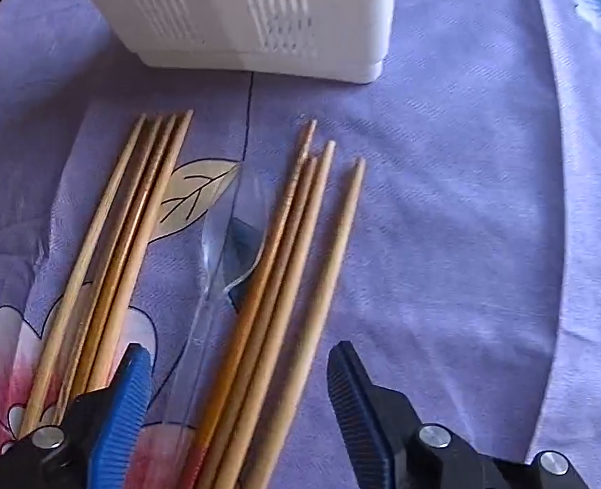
[request] From where this photo was taken, how far away is the point at x=512, y=336? I need it in cm. Round it. Return JSON.
[reply] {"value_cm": 15}
[request] From where this photo was taken, how far away is the point at x=164, y=94? I need it in cm. Round it. Return JSON.
[reply] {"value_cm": 21}
[request] From where this photo was taken, how far away is the point at x=293, y=175? I need it in cm. Round it. Return JSON.
[reply] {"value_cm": 18}
[request] From where this photo was taken, how far away is the point at x=476, y=16? I need it in cm. Round it. Return JSON.
[reply] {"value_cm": 20}
[request] From where this photo was taken, how far away is the point at x=177, y=221? I need it in cm. Round it. Return JSON.
[reply] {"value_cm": 18}
